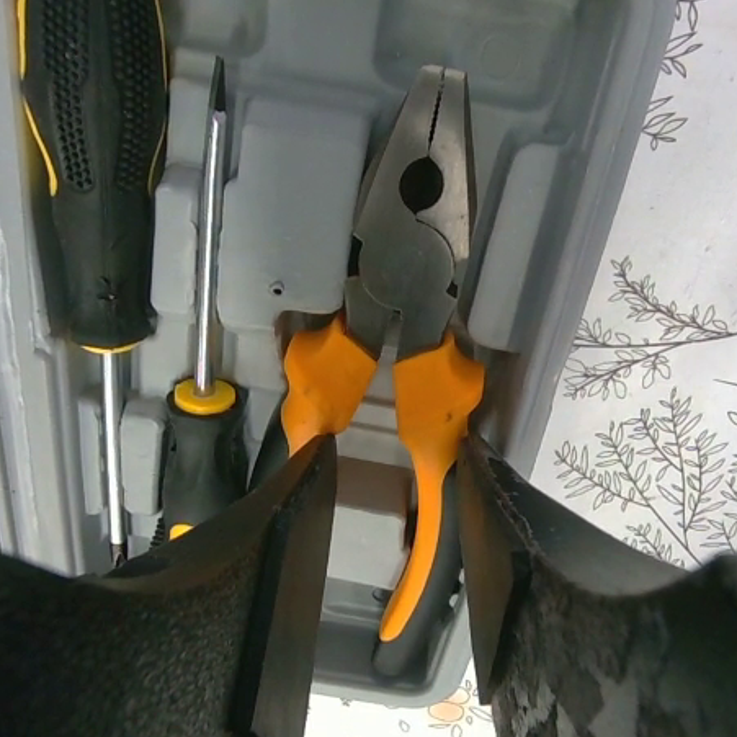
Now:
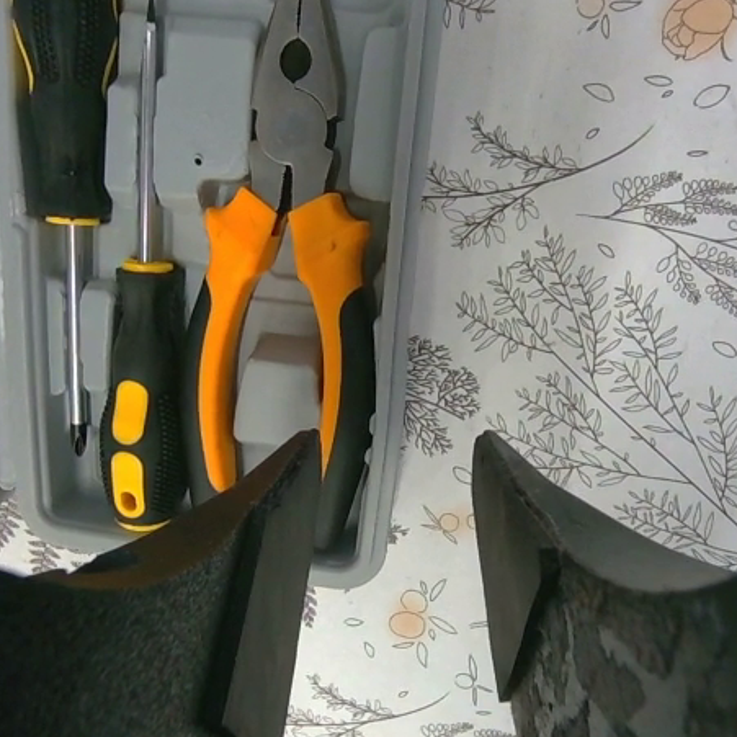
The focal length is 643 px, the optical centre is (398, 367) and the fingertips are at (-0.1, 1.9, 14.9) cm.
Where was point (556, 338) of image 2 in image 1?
[656, 494]
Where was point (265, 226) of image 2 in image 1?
[361, 377]
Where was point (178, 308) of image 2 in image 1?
[241, 437]
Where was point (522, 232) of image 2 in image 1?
[646, 391]
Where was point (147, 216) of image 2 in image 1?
[206, 343]
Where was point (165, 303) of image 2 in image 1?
[228, 440]
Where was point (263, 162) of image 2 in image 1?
[365, 303]
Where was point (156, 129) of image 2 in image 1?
[221, 246]
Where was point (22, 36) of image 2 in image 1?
[38, 125]
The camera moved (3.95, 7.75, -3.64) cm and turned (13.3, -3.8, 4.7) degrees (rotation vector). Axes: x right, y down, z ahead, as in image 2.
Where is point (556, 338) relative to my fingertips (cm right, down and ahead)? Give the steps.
In image 1: (656, 494)
Lens distortion: small
With the camera's turn undone = (656, 494) rotated by (-13.3, 3.8, -4.7) degrees = (746, 640)
Parallax in y = 640 - 338 = 302 px
Pixels from centre = 640 - 367 = 273 px
Depth = (focal length * move down - pixels from centre * move ahead) / parallax = (643 * 7.75 - 273 * (-3.64)) / 302 = (4983.25 - (-993.72)) / 302 = 5976.97 / 302 = 19.8 cm
Right of the camera = (x - centre x) * depth / focal length = (556 - 398) * 19.8 / 643 = 4.9 cm
Down from the camera = (y - centre y) * depth / focal length = (338 - 367) * 19.8 / 643 = -0.9 cm
Offset = (right, down, depth) - fingertips = (4.9, -0.9, 19.8) - (-0.1, 1.9, 14.9) = (5.0, -2.8, 4.9) cm
Between the fingers? no
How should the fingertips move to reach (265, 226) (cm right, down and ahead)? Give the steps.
In image 1: (361, 377)
Lens distortion: small
With the camera's turn undone = (361, 377) rotated by (-13.3, 3.8, -4.7) degrees = (411, 531)
Parallax in y = 531 - 226 = 305 px
Pixels from centre = 531 - 367 = 164 px
Depth = (focal length * move down - pixels from centre * move ahead) / parallax = (643 * 7.75 - 164 * (-3.64)) / 305 = (4983.25 - (-596.96)) / 305 = 5580.21 / 305 = 18.3 cm
Right of the camera = (x - centre x) * depth / focal length = (265 - 398) * 18.3 / 643 = -3.8 cm
Down from the camera = (y - centre y) * depth / focal length = (226 - 367) * 18.3 / 643 = -4.0 cm
Offset = (right, down, depth) - fingertips = (-3.8, -4.0, 18.3) - (-0.1, 1.9, 14.9) = (-3.7, -5.9, 3.4) cm
Between the fingers? no
